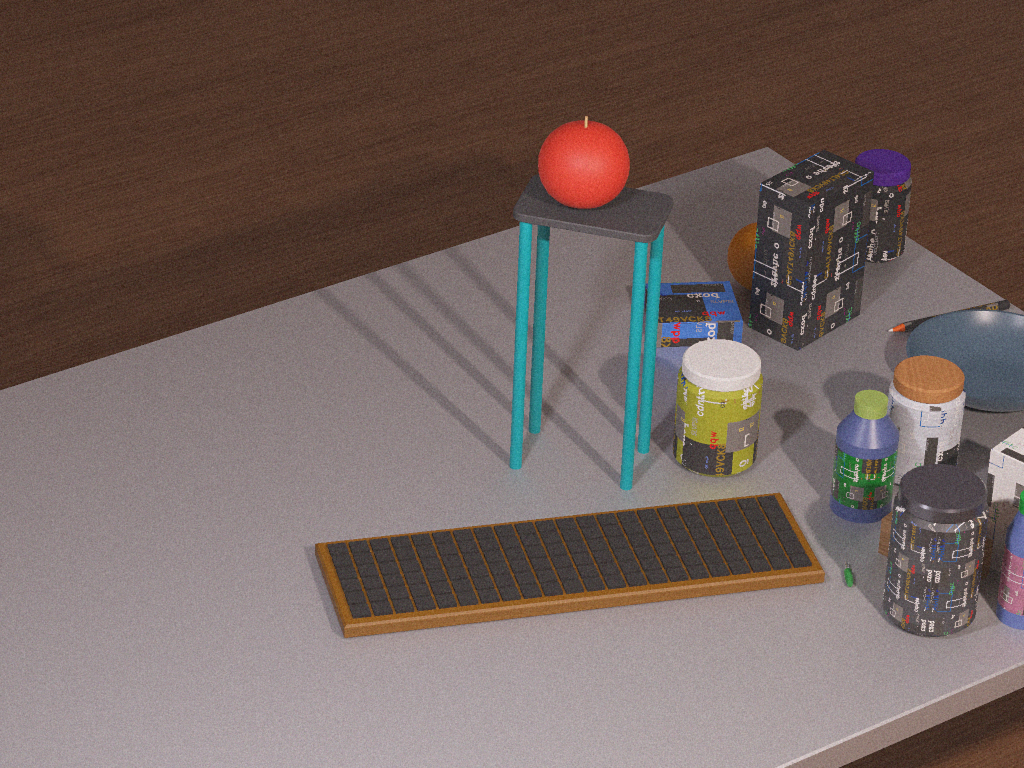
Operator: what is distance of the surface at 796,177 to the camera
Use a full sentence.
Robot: The camera is separated from the surface at 796,177 by 348 cm.
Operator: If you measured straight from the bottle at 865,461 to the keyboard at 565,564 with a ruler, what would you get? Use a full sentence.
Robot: A straight line from the bottle at 865,461 to the keyboard at 565,564 would be 29 cm long.
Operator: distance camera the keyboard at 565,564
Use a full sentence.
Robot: In this image, the depth of the keyboard at 565,564 is roughly 316 cm.
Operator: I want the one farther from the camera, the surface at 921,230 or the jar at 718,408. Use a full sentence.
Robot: Checking the surface at 921,230 against the jar at 718,408, the farther from the camera turns out to be the surface at 921,230.
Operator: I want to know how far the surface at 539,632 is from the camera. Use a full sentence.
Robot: The distance between the lens and the surface at 539,632 is 310 cm.
